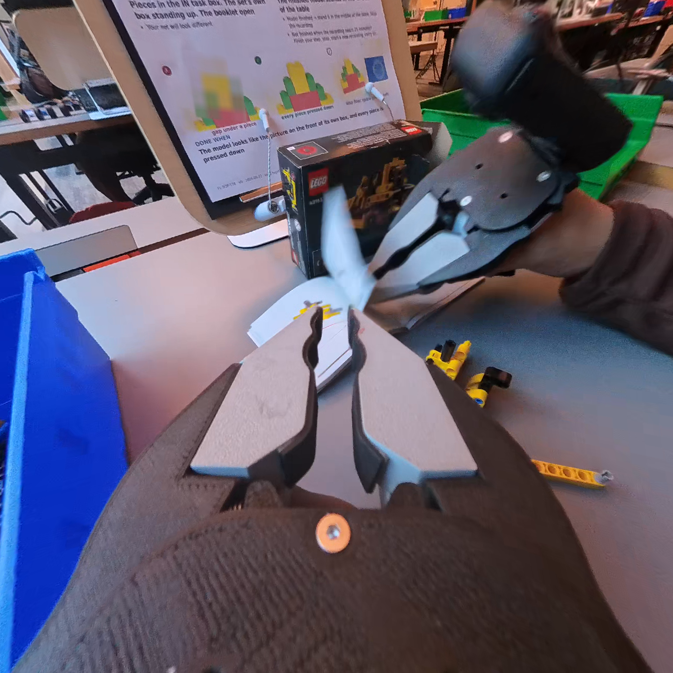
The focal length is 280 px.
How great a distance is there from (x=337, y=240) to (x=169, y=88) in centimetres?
19.3

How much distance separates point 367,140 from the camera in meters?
0.254

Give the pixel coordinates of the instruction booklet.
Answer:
(284, 320)

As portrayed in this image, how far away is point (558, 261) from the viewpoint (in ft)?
0.689

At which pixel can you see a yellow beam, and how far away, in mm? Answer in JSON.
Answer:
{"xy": [568, 473], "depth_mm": 171}

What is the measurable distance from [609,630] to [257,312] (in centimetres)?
28.6

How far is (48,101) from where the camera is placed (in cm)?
139.2

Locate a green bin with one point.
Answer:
(637, 129)

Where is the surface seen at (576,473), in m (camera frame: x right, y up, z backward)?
(0.143, -0.082, -0.169)

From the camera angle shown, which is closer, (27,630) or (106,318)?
(27,630)

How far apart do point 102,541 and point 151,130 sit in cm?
30.8

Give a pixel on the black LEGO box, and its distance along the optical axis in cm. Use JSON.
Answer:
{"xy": [349, 196], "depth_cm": 27.2}

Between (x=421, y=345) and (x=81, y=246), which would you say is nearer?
(x=421, y=345)

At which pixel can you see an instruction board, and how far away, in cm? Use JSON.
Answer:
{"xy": [255, 91], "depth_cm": 27.6}

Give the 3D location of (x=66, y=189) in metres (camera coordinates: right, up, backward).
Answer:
(-2.329, 1.268, -2.435)

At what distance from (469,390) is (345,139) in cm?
23.8

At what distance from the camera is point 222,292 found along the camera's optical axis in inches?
12.46

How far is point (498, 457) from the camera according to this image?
66 millimetres

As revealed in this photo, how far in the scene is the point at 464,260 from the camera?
0.190m

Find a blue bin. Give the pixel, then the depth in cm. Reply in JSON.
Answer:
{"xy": [54, 400], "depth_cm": 13.7}

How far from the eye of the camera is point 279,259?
35.6cm

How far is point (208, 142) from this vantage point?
26.3 cm
